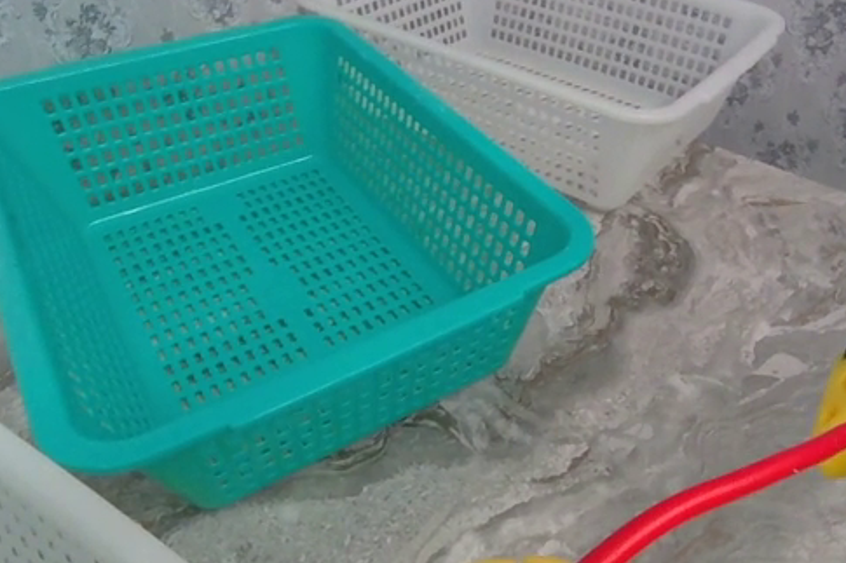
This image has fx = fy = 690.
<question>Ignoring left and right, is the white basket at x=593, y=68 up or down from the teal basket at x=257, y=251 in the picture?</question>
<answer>up</answer>
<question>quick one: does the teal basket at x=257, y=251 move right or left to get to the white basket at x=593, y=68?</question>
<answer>right</answer>
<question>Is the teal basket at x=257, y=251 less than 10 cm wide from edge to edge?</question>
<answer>no</answer>
